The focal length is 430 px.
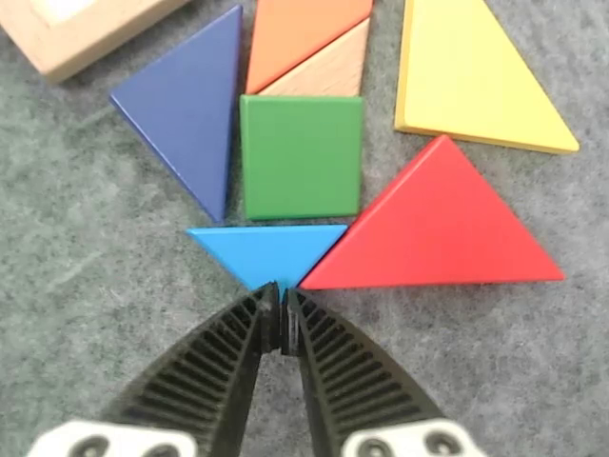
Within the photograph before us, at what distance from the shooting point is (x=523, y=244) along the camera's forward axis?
143mm

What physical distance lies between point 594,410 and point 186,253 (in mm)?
154

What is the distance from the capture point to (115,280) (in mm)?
125

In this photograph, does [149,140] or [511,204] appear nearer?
[149,140]

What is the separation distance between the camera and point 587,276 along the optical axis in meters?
0.158

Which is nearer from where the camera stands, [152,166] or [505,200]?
[152,166]

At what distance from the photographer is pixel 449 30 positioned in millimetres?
147

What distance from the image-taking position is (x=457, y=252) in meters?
0.137

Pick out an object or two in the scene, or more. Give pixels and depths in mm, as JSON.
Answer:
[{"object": "blue triangle", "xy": [267, 248], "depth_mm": 129}]

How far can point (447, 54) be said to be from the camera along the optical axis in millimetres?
145

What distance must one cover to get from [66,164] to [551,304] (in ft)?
0.542

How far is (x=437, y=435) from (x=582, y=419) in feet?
0.383

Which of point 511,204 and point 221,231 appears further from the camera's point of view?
point 511,204

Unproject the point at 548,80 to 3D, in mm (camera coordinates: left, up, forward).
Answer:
(-91, 52, 159)

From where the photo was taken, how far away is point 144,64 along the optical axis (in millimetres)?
129

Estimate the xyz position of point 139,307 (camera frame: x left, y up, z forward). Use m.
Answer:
(0.047, -0.025, 0.126)

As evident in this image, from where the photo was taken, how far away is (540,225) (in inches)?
6.13

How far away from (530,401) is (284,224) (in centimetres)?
10.5
